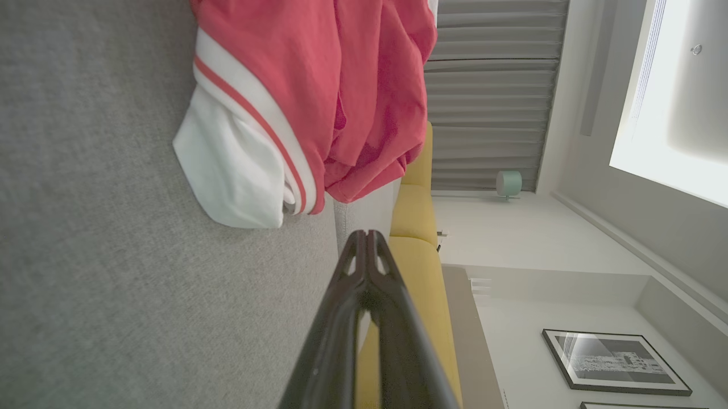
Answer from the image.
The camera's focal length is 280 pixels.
1. If I'm looking through this camera, how far away is point (512, 342) (inches)? Roughly is fine. Answer in JSON.
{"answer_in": 65}
2. distance camera point (271, 207)
I need it in inches. Roughly is fine. Answer in JSON.
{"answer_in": 6}
3. What distance is there between point (500, 374) and the garment at pixel (319, 85) (inches)? Roughly is fine. Answer in JSON.
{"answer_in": 70}
4. Along the viewing direction, how far away is the garment at pixel (319, 85) (inches)? Roughly is fine. Answer in JSON.
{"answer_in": 5}
5. How far is point (623, 225) to point (271, 207) (inches)? Roughly is fine. Answer in JSON.
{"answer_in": 127}
